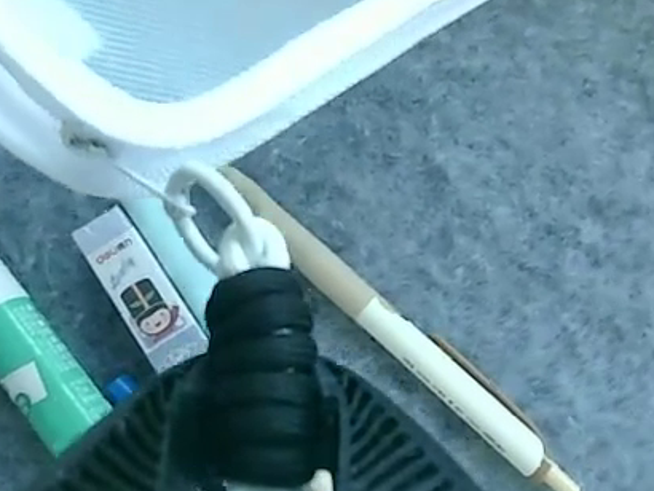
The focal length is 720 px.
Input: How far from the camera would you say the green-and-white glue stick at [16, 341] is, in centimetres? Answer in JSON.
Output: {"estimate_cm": 18.8}
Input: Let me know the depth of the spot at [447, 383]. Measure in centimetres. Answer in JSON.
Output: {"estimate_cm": 20.1}
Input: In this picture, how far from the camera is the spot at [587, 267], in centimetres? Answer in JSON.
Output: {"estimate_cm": 22.1}
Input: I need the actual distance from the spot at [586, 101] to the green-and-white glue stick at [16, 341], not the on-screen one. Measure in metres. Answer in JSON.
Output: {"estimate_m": 0.189}
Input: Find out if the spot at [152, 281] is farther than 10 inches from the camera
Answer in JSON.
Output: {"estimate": false}
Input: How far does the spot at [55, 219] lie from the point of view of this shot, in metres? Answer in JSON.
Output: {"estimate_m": 0.216}
